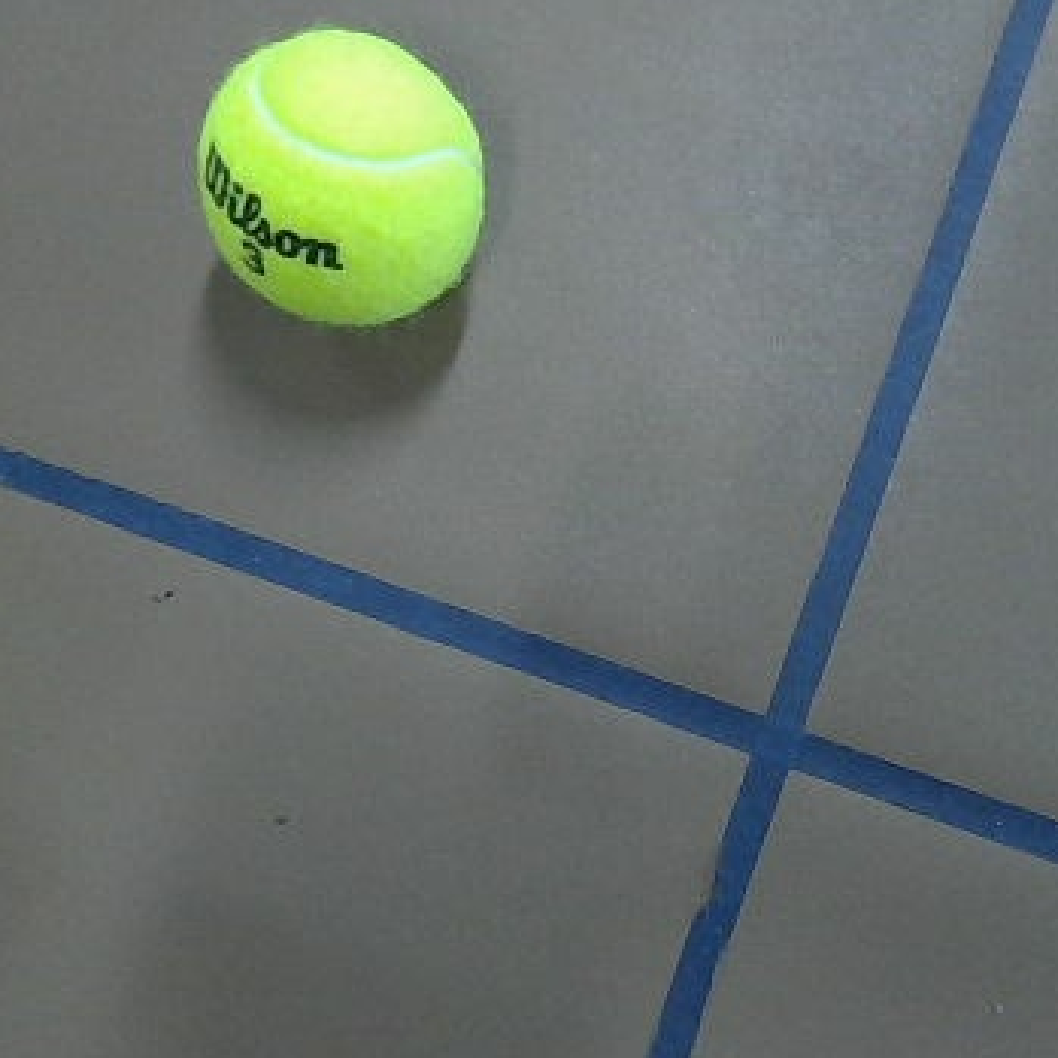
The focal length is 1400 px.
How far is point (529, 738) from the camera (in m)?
0.35
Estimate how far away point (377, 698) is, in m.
0.35
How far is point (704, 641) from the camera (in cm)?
35.8
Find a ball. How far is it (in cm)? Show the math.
Position in the image: (344, 189)
Opposite edges: (341, 31), (341, 322)
Size in the image = 322 - 31 = 291 px
Real size: about 6.5 cm
Distance = focal length * real size / size in the image = 1400 * 6.5 / 291 = 31.3 cm
